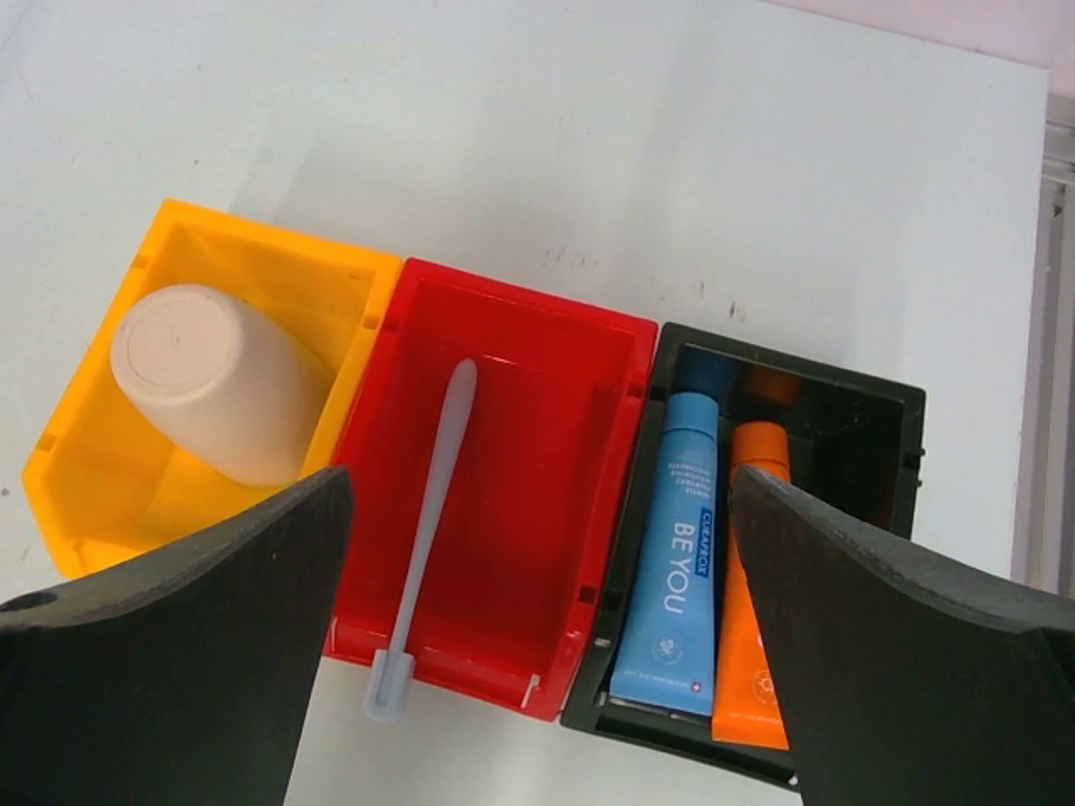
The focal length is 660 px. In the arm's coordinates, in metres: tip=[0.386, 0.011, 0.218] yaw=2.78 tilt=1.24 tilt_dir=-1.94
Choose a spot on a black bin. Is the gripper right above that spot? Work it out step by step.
Black bin: at (852, 423)
Going straight down, the gripper lands at: (533, 574)
Error right in the image: about 0.154 m
Error up in the image: about 0.065 m
Image right, in the arm's axes = (cos(yaw), sin(yaw)) = (cos(2.78), sin(2.78)) = (-0.935, 0.354)
Image up, in the arm's axes = (-sin(yaw), cos(yaw)) = (-0.354, -0.935)
Move = error right * image right + error up * image up = 0.154 * (-0.935, 0.354) + 0.065 * (-0.354, -0.935) = (-0.167, -0.006) m
Target = tip + move = (0.386, 0.011) + (-0.167, -0.006) = (0.219, 0.005) m
Distance to move = sqrt((-0.167)^2 + (-0.006)^2) = 0.167 m
Lined up (within 0.02 m)? 0.167 >= 0.02, so no
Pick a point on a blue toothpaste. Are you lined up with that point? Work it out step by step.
Blue toothpaste: at (665, 659)
Going straight down, the gripper lands at: (533, 574)
Error right in the image: about 0.057 m
Error up in the image: about -0.041 m
Image right, in the arm's axes = (cos(yaw), sin(yaw)) = (cos(2.78), sin(2.78)) = (-0.935, 0.354)
Image up, in the arm's axes = (-sin(yaw), cos(yaw)) = (-0.354, -0.935)
Move = error right * image right + error up * image up = 0.057 * (-0.935, 0.354) + (-0.041) * (-0.354, -0.935) = (-0.039, 0.059) m
Target = tip + move = (0.386, 0.011) + (-0.039, 0.059) = (0.347, 0.070) m
Distance to move = sqrt((-0.039)^2 + 0.059^2) = 0.071 m
Lined up (within 0.02 m)? 0.071 >= 0.02, so no
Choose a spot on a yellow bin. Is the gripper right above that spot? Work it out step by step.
Yellow bin: at (113, 491)
Going straight down, the gripper lands at: (533, 574)
Error right in the image: about -0.202 m
Error up in the image: about 0.035 m
Image right, in the arm's axes = (cos(yaw), sin(yaw)) = (cos(2.78), sin(2.78)) = (-0.935, 0.354)
Image up, in the arm's axes = (-sin(yaw), cos(yaw)) = (-0.354, -0.935)
Move = error right * image right + error up * image up = -0.202 * (-0.935, 0.354) + 0.035 * (-0.354, -0.935) = (0.176, -0.104) m
Target = tip + move = (0.386, 0.011) + (0.176, -0.104) = (0.562, -0.093) m
Distance to move = sqrt(0.176^2 + (-0.104)^2) = 0.204 m
Lined up (within 0.02 m)? 0.204 >= 0.02, so no
